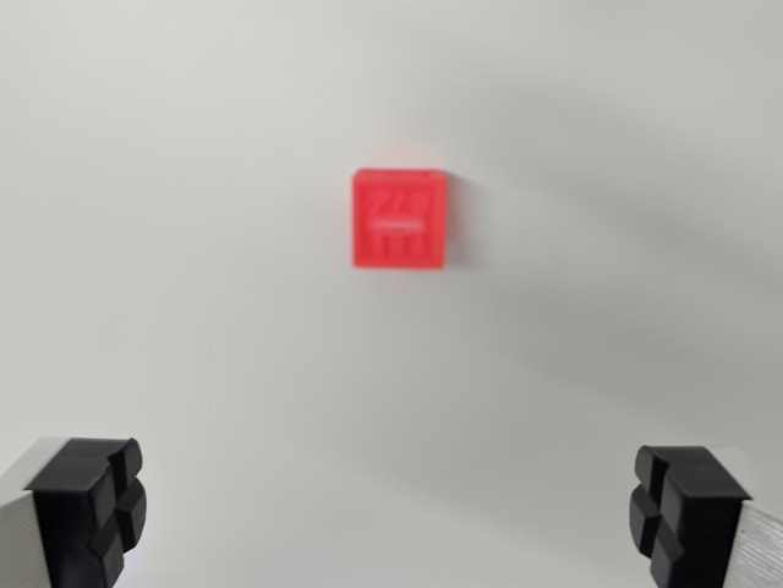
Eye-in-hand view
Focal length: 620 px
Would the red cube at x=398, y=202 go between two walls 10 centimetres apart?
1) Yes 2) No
1
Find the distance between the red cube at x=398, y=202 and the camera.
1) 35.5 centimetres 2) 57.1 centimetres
1
